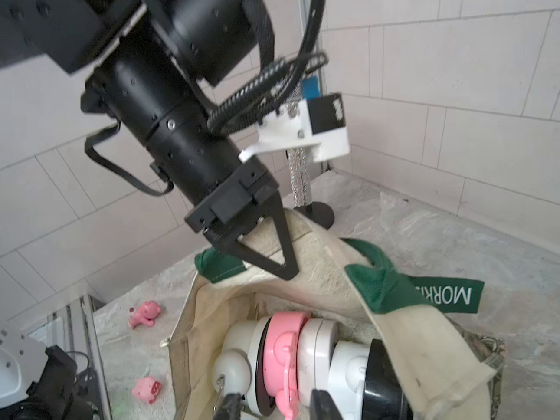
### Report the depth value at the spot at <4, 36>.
169 millimeters

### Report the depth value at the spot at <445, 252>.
549 millimeters

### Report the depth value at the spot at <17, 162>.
541 millimeters

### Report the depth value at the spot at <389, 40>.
624 millimeters

